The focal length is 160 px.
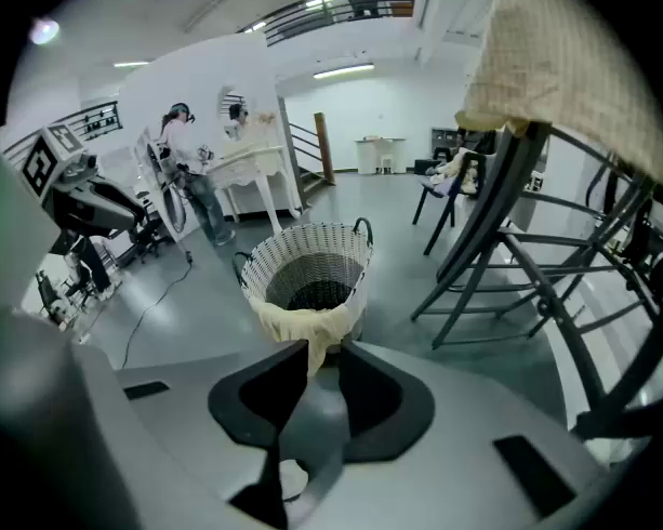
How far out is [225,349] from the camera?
2.202 feet

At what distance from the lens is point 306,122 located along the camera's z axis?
315.4cm

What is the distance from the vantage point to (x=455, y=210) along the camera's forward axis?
150.1 cm

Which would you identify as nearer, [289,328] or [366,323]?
[289,328]

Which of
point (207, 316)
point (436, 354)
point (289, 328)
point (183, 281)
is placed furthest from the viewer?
point (183, 281)

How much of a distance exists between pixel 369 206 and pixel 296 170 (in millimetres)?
919

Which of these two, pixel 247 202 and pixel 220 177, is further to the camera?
pixel 247 202

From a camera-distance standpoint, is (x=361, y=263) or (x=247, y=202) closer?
(x=361, y=263)

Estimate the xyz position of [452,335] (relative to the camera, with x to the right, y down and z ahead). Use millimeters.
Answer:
(516, 304, 578)

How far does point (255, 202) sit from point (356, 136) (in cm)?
296.5

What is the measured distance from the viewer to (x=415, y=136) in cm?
278.5

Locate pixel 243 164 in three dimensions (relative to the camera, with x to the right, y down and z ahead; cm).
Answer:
(-71.9, -82.2, 111.6)

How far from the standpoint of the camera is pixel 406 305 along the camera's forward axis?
2.450 feet

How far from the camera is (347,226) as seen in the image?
1.850 ft

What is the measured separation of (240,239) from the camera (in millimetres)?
1584

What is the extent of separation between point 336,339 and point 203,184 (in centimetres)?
177.0

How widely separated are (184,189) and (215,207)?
361 millimetres

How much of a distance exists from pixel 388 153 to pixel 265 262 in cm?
365.8

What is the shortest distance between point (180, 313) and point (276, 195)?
1.453 metres

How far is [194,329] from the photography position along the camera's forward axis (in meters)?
0.771

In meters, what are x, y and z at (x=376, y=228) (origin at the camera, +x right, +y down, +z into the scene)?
(0.388, -0.308, 1.349)

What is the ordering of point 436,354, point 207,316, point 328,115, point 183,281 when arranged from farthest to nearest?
point 328,115 > point 183,281 > point 207,316 > point 436,354

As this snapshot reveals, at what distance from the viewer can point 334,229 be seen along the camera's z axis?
0.606m
